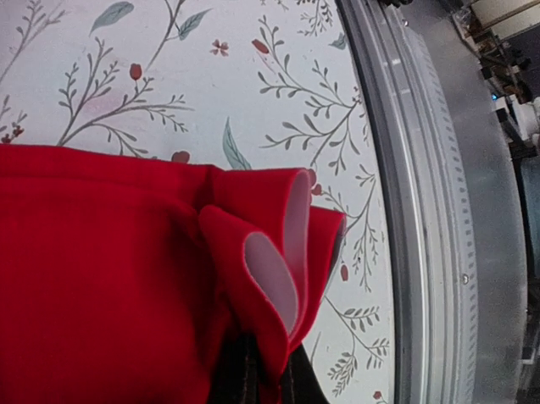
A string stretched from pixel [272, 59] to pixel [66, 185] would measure 119 millimeters.
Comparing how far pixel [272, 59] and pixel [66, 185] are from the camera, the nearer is pixel [66, 185].
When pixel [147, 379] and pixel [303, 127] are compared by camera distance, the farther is pixel [303, 127].
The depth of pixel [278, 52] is 147 millimeters.
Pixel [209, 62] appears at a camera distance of 122 millimeters.
